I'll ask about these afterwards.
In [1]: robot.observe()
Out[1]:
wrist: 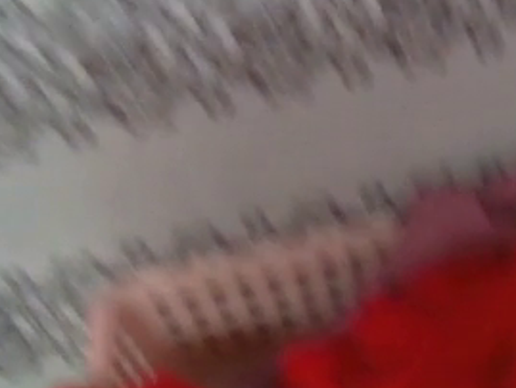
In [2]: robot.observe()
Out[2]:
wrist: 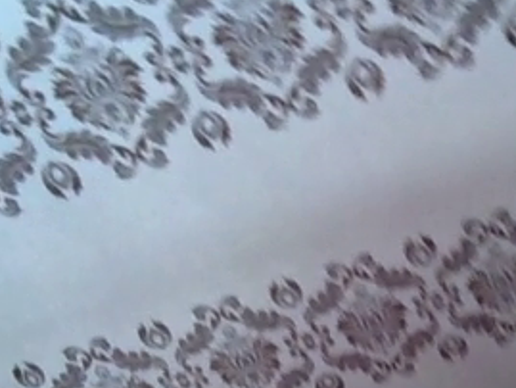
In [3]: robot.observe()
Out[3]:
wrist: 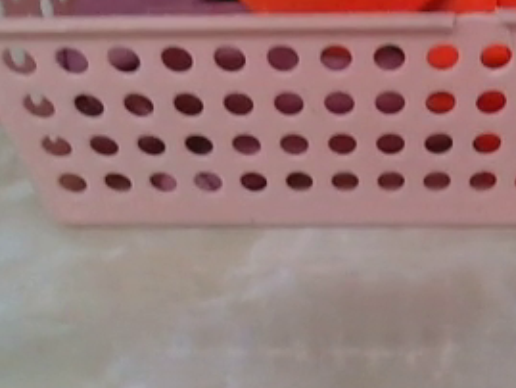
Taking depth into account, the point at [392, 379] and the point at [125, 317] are 86 mm apart.
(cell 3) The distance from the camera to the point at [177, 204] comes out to 258 mm.
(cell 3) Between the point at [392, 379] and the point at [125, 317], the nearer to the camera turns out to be the point at [392, 379].
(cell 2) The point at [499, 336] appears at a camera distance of 329 mm.
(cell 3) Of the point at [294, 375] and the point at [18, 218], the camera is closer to the point at [294, 375].
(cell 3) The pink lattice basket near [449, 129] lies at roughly 221 mm from the camera.
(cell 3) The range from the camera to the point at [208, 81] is 221 mm.
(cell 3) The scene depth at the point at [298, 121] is 227 mm.
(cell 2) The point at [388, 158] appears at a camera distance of 291 mm.
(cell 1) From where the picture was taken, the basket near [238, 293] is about 389 mm away.
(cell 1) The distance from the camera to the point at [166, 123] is 337 mm.
